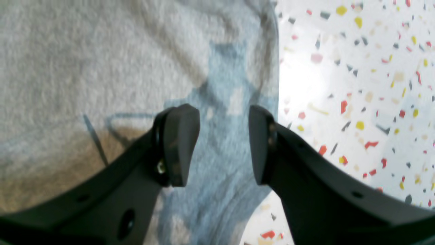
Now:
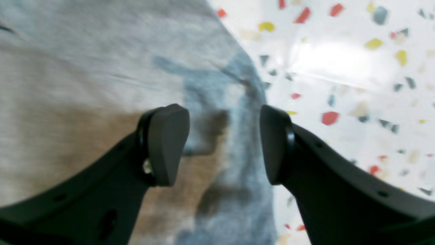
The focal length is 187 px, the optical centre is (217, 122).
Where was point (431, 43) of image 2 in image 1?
[372, 25]
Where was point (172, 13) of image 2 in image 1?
out of view
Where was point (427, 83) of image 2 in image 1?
[370, 49]
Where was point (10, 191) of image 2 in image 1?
[15, 87]
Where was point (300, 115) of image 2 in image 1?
[299, 56]
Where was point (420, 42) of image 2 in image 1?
[366, 23]
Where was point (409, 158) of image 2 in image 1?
[363, 98]
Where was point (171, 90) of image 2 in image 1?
[208, 17]
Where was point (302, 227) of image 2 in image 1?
hidden
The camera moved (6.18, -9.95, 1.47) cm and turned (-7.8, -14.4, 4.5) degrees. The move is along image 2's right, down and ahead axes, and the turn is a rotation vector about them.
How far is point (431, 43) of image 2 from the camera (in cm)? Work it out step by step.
In image 1: (372, 25)
Lens distortion: too large to triangulate
Estimated depth ≈ 13.6 cm
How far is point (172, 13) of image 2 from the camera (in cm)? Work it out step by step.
In image 1: out of view, so can't triangulate
Estimated depth ≈ 13.7 cm
